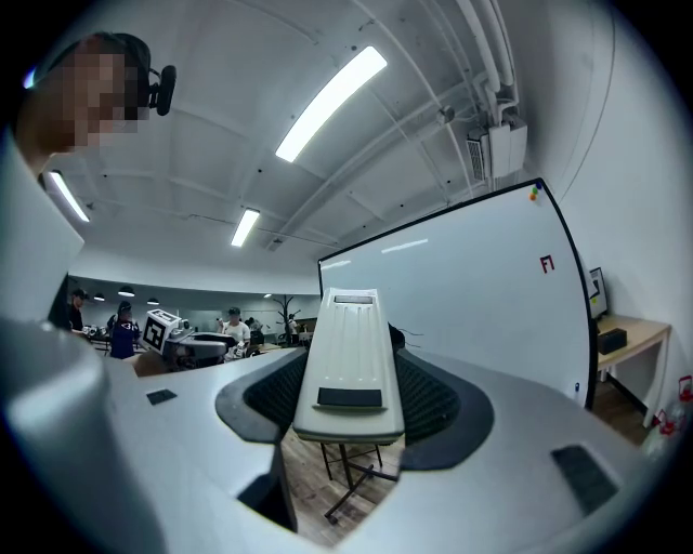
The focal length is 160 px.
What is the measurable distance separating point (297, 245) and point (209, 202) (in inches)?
110.55

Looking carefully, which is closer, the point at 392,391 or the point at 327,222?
the point at 392,391

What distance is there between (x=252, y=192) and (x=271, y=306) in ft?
12.553

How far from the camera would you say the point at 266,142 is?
6.081 feet

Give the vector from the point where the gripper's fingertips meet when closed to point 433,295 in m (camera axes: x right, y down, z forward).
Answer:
(0.346, 0.044, 0.504)

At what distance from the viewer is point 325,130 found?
1.773m

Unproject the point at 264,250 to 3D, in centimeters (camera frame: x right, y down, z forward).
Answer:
(-252.5, -63.8, 453.0)

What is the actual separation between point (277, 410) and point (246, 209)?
2590 millimetres

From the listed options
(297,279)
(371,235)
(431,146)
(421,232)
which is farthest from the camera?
(297,279)

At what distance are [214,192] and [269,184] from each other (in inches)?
43.42

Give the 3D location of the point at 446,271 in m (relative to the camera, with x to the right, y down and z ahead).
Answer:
(0.387, -0.003, 0.595)

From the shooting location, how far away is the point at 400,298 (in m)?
0.692

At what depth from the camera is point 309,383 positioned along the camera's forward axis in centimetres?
7.7

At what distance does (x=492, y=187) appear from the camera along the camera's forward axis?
7.386ft

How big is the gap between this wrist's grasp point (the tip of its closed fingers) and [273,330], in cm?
606.4

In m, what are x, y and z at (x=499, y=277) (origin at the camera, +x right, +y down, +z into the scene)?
(0.550, 0.021, 0.474)

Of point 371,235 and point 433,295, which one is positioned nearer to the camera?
point 433,295

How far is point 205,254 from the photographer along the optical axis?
11.022ft

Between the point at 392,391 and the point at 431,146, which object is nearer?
the point at 392,391

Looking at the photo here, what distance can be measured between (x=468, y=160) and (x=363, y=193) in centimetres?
207.6

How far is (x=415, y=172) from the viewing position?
259.1 centimetres

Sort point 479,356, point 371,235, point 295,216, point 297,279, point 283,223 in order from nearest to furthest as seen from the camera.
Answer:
point 479,356 → point 295,216 → point 283,223 → point 371,235 → point 297,279

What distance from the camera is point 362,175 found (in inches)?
95.01

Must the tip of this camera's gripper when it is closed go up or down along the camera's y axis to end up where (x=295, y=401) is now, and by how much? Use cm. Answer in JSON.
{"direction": "down", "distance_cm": 2.1}

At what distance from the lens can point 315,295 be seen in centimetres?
558.7

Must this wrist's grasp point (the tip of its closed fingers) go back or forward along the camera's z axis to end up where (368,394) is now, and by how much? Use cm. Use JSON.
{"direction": "back", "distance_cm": 3.4}

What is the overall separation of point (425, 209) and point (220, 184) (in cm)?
416.0
